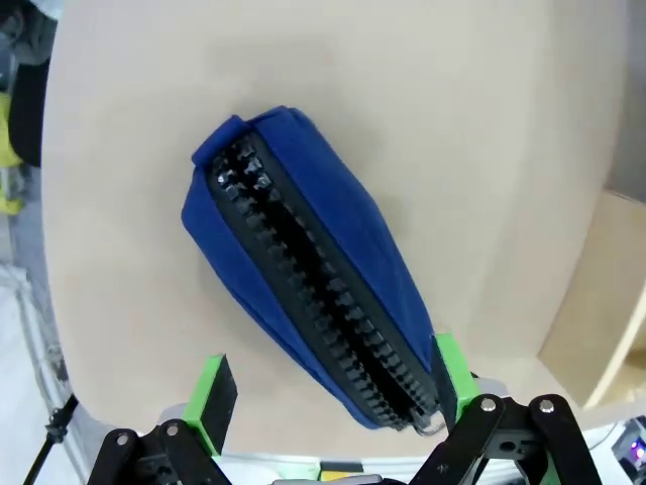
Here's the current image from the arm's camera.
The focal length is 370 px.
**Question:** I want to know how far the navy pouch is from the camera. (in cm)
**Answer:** 15.6

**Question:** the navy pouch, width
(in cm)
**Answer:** 7.7

